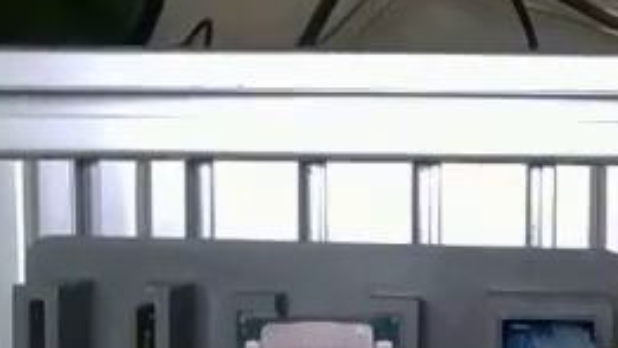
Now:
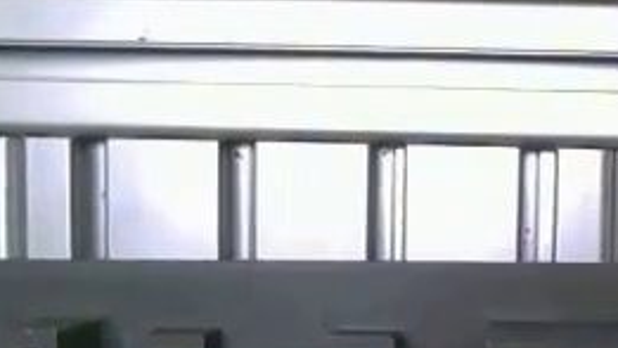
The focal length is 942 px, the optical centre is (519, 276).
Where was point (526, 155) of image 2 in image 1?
[532, 169]
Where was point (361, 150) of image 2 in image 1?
[406, 167]
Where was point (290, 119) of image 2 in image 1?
[351, 145]
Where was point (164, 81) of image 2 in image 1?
[254, 118]
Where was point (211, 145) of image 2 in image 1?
[293, 164]
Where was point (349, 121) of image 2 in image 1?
[396, 146]
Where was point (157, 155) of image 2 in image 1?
[250, 174]
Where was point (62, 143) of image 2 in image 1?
[177, 166]
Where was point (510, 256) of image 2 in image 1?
[519, 248]
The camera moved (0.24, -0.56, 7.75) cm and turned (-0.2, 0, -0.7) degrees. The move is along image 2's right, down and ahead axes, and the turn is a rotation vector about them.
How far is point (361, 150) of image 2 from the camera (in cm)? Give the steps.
Same point in image 1: (406, 167)
Lens distortion: small
With the camera's turn undone = (406, 167) rotated by (0.2, 0, 0.7) degrees = (407, 162)
Shift in x = 407 - 361 = 46 px
Pixels from centre = 407 - 519 = -112 px
Depth = (focal length × move right - pixels from centre × move ahead) / shift = (942 × 0.24 - (-112) × 7.75) / 46 = (226.08 - (-868)) / 46 = 1094.08 / 46 = 23.8 cm
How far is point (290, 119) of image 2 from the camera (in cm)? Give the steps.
Same point in image 1: (351, 145)
Lens distortion: small
With the camera's turn undone = (351, 145) rotated by (0.2, 0, 0.7) degrees = (353, 140)
Shift in x = 353 - 290 = 63 px
Pixels from centre = 353 - 519 = -166 px
Depth = (focal length × move right - pixels from centre × move ahead) / shift = (942 × 0.24 - (-166) × 7.75) / 63 = (226.08 - (-1286.5)) / 63 = 1512.58 / 63 = 24.0 cm
